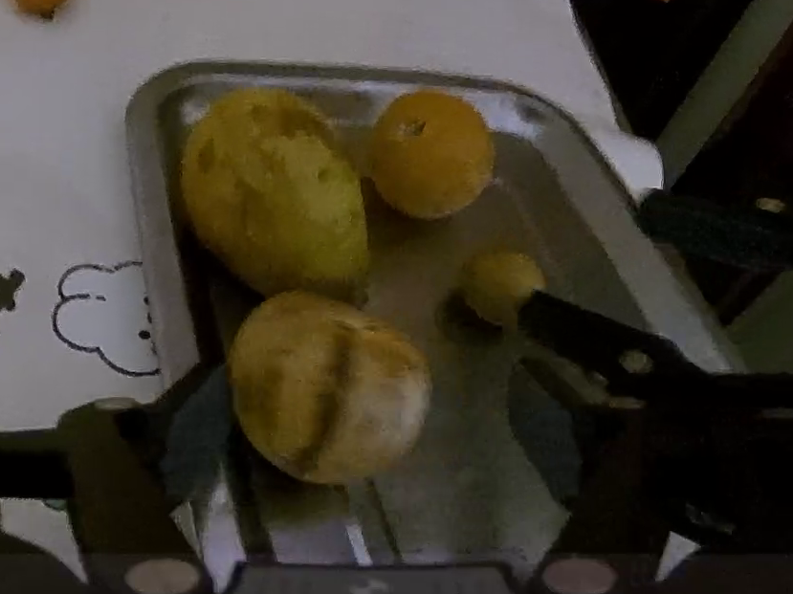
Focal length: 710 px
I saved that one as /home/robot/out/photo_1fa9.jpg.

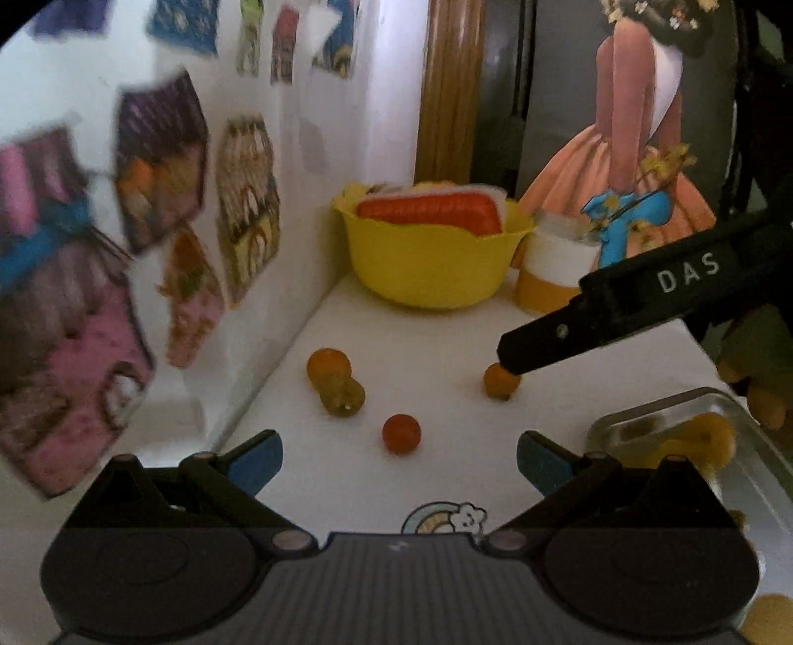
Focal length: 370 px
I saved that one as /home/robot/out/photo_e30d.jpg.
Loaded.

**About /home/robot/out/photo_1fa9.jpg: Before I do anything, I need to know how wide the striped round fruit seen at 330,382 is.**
50 millimetres

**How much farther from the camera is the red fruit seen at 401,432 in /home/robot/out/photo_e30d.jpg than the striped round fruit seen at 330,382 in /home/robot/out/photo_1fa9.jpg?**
59 millimetres

